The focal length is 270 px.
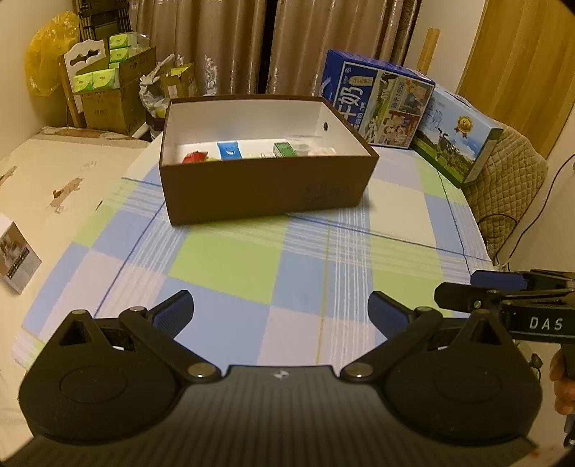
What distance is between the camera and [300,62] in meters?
1.42

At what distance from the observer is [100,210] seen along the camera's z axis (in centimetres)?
40.6

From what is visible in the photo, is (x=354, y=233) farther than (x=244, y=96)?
No

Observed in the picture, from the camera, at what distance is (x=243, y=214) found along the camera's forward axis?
1.435ft

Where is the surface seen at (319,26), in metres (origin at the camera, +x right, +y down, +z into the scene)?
(0.224, -1.170, 1.226)

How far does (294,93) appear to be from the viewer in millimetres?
1583

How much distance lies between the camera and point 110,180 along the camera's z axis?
0.86 meters

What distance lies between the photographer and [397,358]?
6.2 cm

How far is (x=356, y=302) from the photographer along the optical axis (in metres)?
0.36

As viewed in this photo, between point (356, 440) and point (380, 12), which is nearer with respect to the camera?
point (356, 440)

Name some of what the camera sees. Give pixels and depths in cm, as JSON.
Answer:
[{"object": "checked tablecloth", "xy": [251, 266], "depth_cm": 38.4}, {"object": "brown cardboard box", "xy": [265, 194], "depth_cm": 41.5}]

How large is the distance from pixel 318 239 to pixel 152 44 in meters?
1.90

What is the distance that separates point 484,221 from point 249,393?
1112mm

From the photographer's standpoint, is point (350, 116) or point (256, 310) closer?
point (256, 310)

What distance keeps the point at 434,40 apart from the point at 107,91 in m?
1.45

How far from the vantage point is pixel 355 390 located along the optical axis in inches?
2.05

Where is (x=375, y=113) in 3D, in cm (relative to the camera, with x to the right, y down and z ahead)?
(23.9, -28.9, 60.4)

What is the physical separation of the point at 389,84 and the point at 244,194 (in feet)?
1.49
